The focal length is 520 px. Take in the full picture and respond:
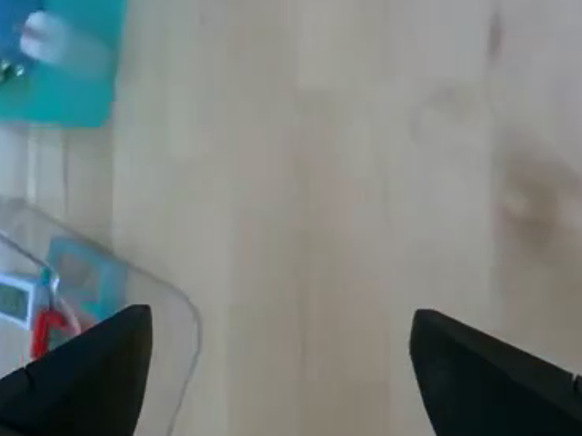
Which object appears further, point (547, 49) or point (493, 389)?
point (547, 49)

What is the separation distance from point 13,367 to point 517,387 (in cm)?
39.9

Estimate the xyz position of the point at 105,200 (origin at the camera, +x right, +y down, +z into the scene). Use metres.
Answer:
(-0.131, -0.012, 0.349)

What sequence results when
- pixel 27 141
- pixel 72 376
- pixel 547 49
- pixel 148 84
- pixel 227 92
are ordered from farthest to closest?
pixel 27 141 → pixel 148 84 → pixel 227 92 → pixel 547 49 → pixel 72 376

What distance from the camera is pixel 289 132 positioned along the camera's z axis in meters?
0.291

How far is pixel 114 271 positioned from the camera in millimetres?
331

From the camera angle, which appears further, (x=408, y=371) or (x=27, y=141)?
(x=27, y=141)

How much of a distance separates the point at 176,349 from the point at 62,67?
0.190 m

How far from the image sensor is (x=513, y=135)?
24.4cm

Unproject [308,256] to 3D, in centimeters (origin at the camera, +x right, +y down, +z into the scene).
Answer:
(0.8, 2.1, 28.2)

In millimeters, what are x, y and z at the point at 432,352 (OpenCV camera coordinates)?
(26, 25, 99)

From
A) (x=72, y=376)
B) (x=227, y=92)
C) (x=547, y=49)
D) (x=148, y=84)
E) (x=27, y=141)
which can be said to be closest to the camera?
(x=72, y=376)

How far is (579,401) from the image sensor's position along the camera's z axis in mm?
70

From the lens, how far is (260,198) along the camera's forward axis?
0.971 feet

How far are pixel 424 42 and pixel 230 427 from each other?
0.767ft

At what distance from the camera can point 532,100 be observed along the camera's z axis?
0.793ft

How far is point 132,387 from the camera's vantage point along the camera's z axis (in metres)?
0.090

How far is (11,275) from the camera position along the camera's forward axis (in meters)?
0.366

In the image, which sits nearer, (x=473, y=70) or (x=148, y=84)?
(x=473, y=70)

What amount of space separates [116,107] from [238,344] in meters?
0.185

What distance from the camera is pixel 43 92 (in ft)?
0.974

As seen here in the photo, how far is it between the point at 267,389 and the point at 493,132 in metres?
0.176

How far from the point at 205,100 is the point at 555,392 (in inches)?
10.95
